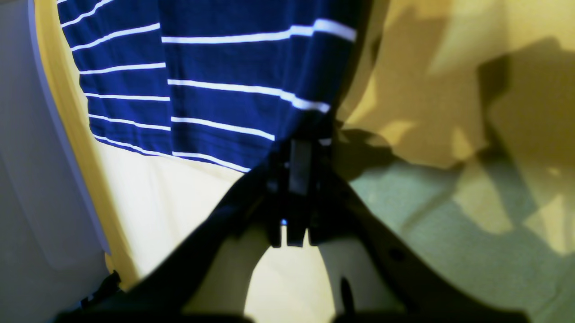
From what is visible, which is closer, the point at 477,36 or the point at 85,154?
the point at 477,36

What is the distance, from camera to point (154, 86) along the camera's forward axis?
0.206 m

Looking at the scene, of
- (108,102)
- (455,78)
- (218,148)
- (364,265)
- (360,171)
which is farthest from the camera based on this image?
(108,102)

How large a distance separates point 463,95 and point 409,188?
0.150 ft

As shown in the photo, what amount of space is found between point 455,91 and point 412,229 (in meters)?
0.066

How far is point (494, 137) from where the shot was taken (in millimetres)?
91

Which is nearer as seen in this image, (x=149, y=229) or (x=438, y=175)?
(x=438, y=175)

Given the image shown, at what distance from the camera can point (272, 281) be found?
0.201 meters

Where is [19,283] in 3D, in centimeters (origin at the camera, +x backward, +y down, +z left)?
(-44.9, 22.8, 51.9)

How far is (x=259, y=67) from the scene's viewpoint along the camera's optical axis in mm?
137

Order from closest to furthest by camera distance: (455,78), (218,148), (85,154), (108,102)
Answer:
(455,78), (218,148), (108,102), (85,154)

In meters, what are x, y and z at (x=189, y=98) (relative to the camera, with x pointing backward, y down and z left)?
(-0.175, -0.048, 0.074)

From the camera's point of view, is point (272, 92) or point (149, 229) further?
point (149, 229)

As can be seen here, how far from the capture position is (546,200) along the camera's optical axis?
0.292 ft

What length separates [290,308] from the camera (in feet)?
0.654

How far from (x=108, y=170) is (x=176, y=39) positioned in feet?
0.963

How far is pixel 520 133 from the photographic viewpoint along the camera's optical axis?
3.41 inches

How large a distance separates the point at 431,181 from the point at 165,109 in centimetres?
20.3

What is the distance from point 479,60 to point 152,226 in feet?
1.244

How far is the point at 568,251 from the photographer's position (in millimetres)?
90

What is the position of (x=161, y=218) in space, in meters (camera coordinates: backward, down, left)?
(-0.306, 0.068, 0.165)

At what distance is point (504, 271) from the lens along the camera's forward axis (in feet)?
0.343
